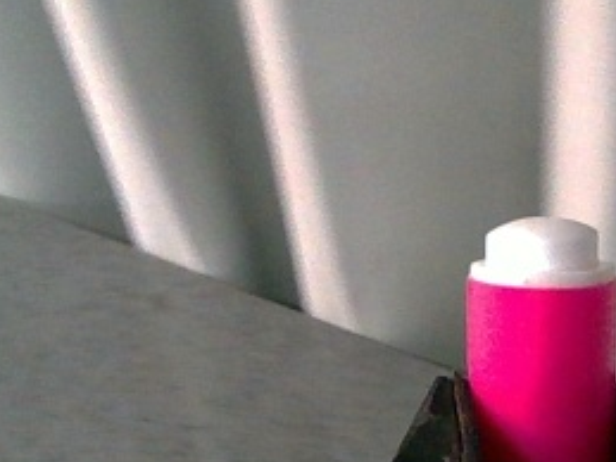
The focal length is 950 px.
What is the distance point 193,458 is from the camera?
1.404ft

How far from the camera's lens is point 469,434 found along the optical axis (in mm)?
87

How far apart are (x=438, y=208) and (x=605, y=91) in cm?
14.3

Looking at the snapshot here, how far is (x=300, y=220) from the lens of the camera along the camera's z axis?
43.5 centimetres

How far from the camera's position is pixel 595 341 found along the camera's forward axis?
0.086m

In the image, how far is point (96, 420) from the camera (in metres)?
0.455

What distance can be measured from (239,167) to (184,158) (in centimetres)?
3.2

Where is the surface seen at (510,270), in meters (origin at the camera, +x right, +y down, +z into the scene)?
(0.019, 0.004, 0.088)

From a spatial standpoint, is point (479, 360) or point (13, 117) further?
point (13, 117)

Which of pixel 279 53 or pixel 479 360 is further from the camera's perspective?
pixel 279 53

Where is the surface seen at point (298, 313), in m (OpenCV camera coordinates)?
(-0.004, 0.041, 0.489)

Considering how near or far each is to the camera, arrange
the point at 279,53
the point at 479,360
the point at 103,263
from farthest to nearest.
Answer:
the point at 103,263 → the point at 279,53 → the point at 479,360

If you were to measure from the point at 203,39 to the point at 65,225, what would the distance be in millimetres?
172

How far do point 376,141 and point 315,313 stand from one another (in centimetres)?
12.6

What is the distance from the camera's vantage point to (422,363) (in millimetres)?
449

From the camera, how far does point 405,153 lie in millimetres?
397

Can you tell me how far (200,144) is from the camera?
0.483 m

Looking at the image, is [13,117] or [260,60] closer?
[260,60]

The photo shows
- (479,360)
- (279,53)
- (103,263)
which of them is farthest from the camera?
(103,263)

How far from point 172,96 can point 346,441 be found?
0.593 feet

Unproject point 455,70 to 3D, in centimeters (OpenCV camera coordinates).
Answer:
(5.8, -6.3, 36.7)

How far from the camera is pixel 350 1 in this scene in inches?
13.73

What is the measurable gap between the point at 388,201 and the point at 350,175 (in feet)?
0.075
